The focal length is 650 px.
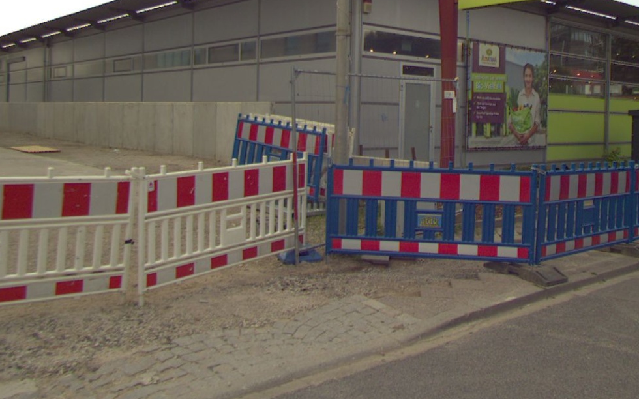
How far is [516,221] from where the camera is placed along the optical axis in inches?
382

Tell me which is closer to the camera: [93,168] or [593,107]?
[93,168]

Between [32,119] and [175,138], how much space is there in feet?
37.7

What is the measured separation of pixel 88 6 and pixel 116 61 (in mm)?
2931

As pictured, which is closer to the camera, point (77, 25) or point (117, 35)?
point (117, 35)

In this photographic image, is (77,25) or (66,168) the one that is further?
(77,25)

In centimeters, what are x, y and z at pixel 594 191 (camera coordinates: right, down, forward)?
(312, -8, 721)

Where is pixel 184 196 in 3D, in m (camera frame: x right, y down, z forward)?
(-1.15, -0.03, 5.62)

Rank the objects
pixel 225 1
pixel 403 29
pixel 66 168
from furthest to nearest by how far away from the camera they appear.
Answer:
pixel 225 1 → pixel 403 29 → pixel 66 168

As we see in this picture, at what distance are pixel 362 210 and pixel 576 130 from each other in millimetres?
13034

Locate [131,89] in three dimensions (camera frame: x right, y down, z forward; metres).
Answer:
(-6.83, -3.85, 23.62)

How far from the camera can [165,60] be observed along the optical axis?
21634mm

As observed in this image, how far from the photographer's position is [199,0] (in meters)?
19.0

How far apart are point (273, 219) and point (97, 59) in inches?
823

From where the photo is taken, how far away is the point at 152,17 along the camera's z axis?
72.1 ft

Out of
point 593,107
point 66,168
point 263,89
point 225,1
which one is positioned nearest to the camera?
point 66,168

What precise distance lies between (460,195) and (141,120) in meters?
11.6

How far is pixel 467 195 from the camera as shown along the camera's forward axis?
21.5 ft

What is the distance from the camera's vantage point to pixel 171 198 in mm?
5491

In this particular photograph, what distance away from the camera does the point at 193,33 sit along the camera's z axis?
19.8 m

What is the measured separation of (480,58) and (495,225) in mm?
8348

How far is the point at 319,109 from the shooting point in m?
15.1

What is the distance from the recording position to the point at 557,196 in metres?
6.69
